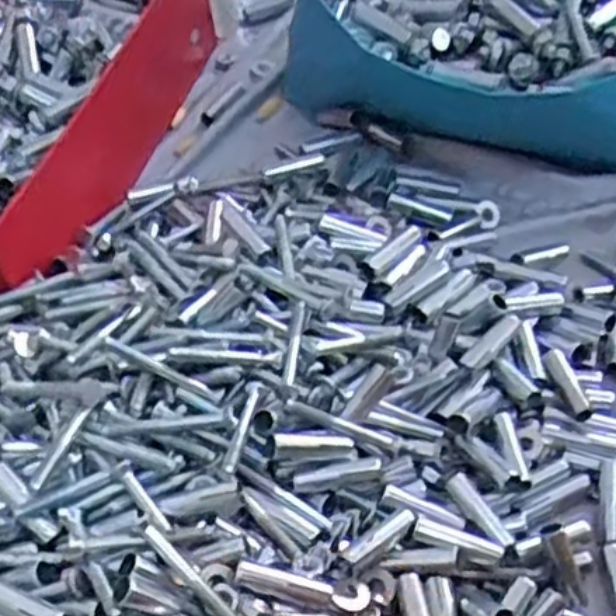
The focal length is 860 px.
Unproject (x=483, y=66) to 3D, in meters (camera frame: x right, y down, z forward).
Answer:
(0.099, -0.131, 0.506)

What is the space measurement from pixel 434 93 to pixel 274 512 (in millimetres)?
275

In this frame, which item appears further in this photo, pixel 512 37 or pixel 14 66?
pixel 14 66

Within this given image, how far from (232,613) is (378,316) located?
181 mm

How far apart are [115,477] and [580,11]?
384 mm

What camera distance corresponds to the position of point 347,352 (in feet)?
1.389

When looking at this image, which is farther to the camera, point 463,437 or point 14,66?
point 14,66

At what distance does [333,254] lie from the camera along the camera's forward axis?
0.466 metres

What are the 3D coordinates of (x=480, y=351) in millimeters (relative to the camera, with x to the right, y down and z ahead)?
(86, 23, 426)

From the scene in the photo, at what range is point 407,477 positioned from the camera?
382 millimetres

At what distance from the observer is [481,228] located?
519 mm

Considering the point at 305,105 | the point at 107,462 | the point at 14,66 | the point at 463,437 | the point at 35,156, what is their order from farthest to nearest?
the point at 305,105, the point at 14,66, the point at 35,156, the point at 463,437, the point at 107,462

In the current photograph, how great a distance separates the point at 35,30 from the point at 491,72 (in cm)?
28.0

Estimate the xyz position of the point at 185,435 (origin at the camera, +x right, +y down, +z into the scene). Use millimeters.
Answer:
(-53, 56, 372)

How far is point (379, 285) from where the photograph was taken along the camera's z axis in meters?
0.452

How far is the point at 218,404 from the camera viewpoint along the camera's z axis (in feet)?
1.266

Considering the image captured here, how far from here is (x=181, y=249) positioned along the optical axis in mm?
477

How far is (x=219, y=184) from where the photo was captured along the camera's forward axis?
1.820 feet

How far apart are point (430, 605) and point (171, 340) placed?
0.542 feet

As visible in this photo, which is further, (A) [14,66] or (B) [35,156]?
(A) [14,66]

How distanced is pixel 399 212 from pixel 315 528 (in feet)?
0.749

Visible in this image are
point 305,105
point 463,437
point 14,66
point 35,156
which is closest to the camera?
point 463,437

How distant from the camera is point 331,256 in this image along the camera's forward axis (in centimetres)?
46.6
